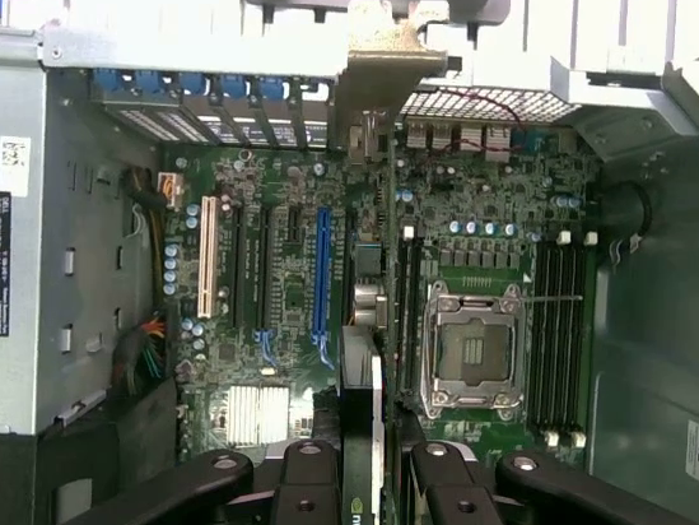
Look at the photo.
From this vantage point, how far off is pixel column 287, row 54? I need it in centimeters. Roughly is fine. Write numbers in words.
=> twenty-two centimetres
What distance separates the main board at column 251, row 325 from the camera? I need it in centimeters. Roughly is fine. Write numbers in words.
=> thirty-seven centimetres
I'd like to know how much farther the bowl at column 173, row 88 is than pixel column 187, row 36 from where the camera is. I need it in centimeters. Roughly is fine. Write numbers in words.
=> not found
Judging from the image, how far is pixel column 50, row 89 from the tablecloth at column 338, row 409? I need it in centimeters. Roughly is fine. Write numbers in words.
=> not in the image
